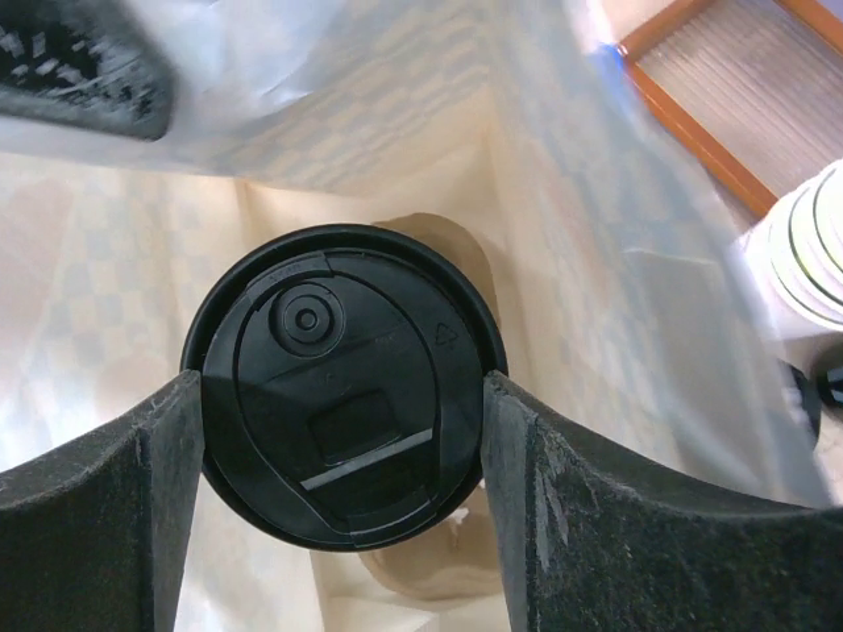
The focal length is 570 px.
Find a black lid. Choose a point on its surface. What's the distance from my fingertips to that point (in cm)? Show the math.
Where the fingertips would meet: pixel (342, 383), depth ≈ 15.0 cm
Black lid: pixel (344, 348), depth ≈ 14.1 cm
Ahead = object depth - fingertip depth = 14.1 - 15.0 = -0.9 cm
Right of the fingertips ≈ 0.0 cm
Down from the fingertips ≈ -1.0 cm
Total distance = √(ahead² + right² + down²) = √((-0.9)² + 0.0² + (-1.0)²) = 1.3 cm
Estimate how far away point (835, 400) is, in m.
0.388
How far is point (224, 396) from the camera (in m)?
0.141
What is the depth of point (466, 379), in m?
0.140
